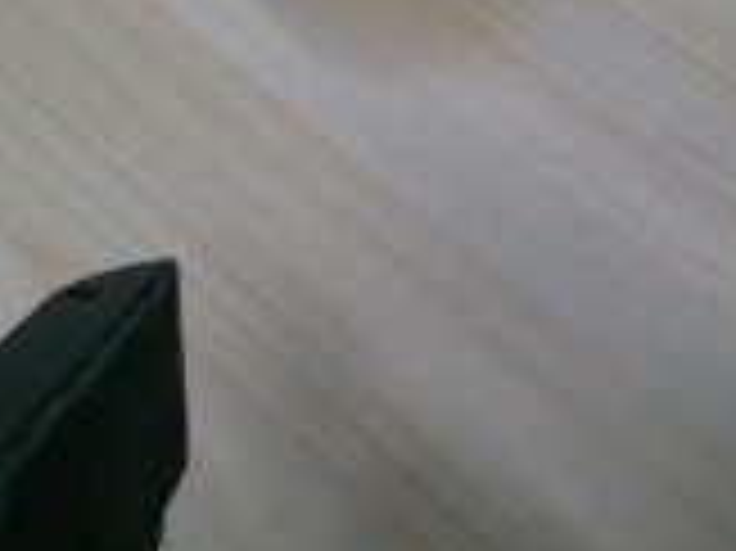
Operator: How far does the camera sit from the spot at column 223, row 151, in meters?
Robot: 0.142 m
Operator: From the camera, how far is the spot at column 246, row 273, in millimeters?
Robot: 136 mm
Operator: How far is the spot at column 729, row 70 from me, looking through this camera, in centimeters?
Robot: 13.3 cm
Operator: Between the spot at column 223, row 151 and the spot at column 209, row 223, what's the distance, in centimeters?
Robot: 1.1 cm
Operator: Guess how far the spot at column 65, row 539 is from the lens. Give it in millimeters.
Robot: 72 mm
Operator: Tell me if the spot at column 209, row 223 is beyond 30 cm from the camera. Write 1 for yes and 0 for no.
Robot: 0
